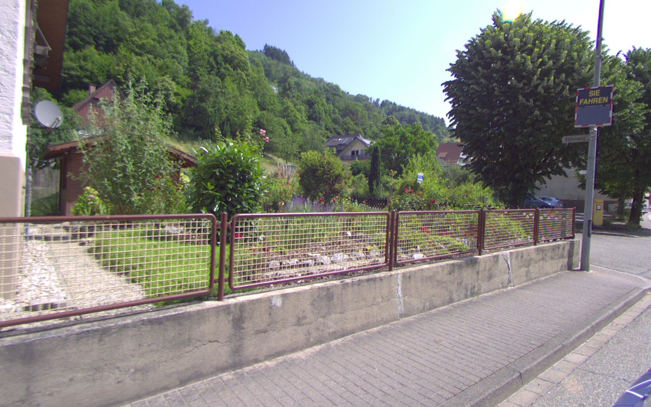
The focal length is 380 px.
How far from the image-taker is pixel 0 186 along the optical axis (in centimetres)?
293

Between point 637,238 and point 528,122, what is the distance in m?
6.65

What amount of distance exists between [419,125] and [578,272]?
2156 inches

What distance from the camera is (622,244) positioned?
13016 millimetres

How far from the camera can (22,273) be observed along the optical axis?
3818 millimetres

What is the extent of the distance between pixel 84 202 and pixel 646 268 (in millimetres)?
13913

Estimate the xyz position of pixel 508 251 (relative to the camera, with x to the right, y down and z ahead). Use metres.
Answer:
(2.92, 0.73, 6.10)

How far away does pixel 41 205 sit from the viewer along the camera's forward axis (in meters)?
15.4

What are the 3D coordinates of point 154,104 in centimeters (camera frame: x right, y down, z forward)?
(-352, -197, 796)

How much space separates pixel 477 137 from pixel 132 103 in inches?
612

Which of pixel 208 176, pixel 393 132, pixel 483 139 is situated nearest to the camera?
pixel 208 176

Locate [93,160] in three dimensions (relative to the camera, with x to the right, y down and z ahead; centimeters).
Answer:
(-449, -79, 748)

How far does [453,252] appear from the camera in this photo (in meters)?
5.20

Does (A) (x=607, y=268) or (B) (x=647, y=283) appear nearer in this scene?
(B) (x=647, y=283)

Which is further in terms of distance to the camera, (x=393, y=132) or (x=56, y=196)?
(x=393, y=132)

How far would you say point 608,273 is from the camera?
25.6 ft

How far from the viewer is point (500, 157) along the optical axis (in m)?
19.6

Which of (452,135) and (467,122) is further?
(452,135)

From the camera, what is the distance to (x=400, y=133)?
6241cm

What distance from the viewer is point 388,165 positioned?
190 ft

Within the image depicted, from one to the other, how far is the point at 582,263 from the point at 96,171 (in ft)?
33.7

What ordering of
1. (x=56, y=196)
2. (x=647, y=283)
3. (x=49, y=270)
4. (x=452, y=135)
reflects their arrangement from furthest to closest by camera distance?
(x=452, y=135)
(x=56, y=196)
(x=647, y=283)
(x=49, y=270)

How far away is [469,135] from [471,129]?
931mm
